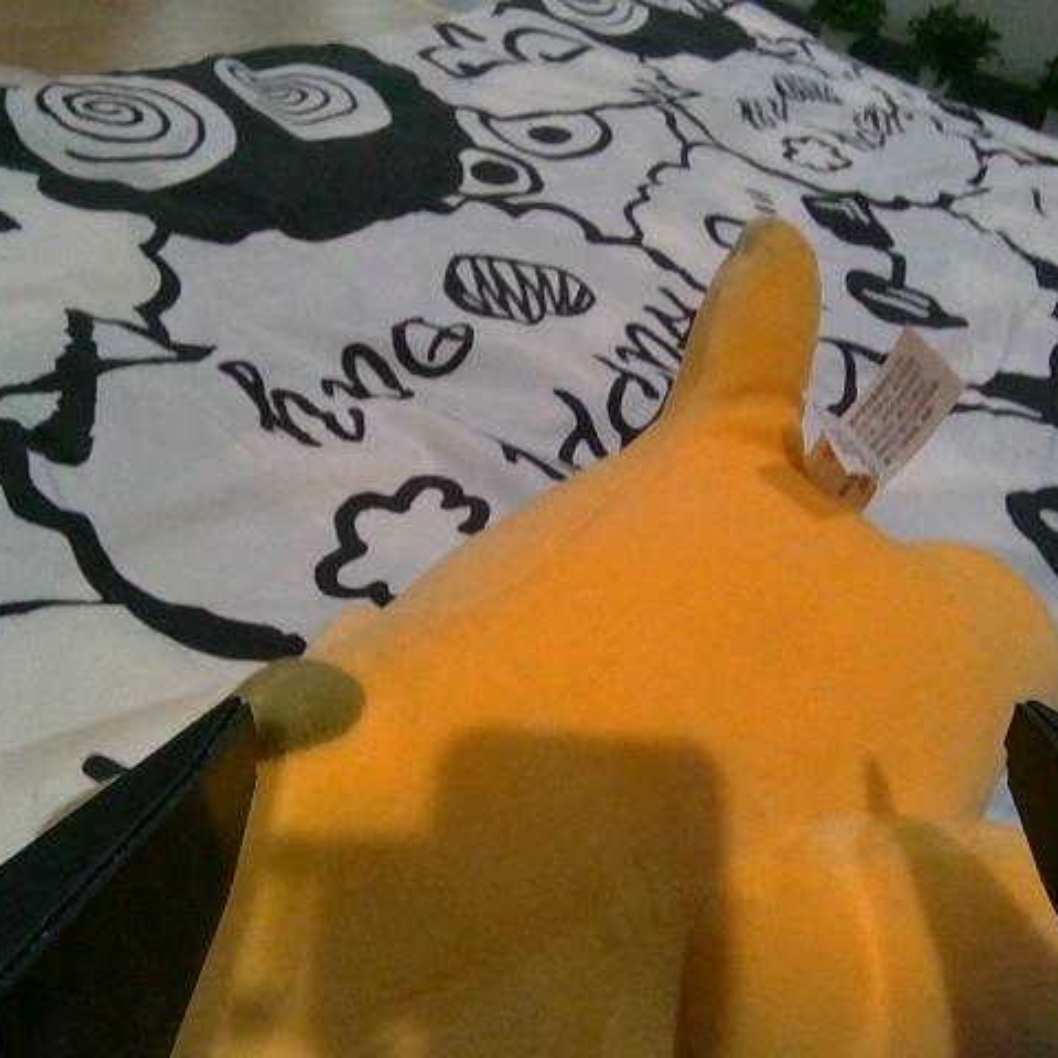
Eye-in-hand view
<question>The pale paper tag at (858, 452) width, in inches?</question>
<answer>0.7 inches</answer>
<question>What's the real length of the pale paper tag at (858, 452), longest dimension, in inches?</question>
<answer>1.6 inches</answer>
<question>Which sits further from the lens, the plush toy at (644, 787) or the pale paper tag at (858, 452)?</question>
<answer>The pale paper tag</answer>
